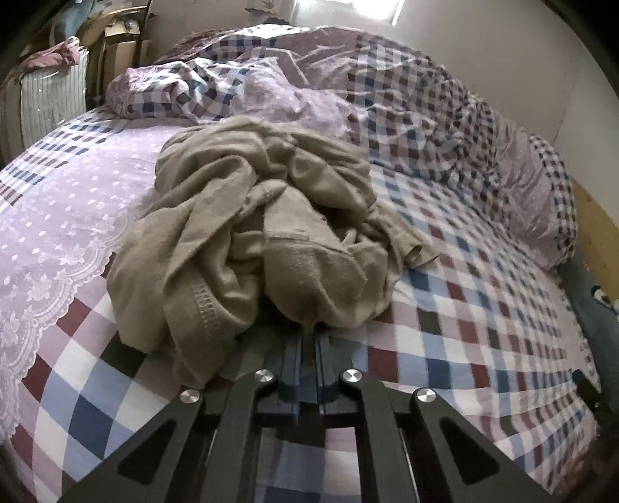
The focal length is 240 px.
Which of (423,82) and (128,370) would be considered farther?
(423,82)

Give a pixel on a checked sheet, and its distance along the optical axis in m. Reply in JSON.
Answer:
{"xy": [464, 309], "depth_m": 0.197}

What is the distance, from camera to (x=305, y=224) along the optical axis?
123 mm

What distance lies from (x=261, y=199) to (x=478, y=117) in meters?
0.849

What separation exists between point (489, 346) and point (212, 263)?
246mm

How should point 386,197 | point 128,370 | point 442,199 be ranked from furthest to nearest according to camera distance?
1. point 442,199
2. point 386,197
3. point 128,370

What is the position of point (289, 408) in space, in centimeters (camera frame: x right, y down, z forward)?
(-0.5, 4.4, 6.5)

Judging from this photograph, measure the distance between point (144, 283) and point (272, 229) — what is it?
6.3cm

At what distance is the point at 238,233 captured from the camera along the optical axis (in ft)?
0.359

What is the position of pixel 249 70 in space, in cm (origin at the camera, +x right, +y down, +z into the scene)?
(-11.3, -40.4, 35.0)

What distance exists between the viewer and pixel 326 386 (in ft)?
0.240

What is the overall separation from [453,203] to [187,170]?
46.3 centimetres

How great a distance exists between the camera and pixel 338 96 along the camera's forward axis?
1.345 ft

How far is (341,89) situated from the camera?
1.400 feet

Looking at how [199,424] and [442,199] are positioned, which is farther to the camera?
[442,199]

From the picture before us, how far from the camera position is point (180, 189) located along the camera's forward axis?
11.5cm

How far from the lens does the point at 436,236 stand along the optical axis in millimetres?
270

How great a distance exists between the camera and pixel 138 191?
18.9 cm
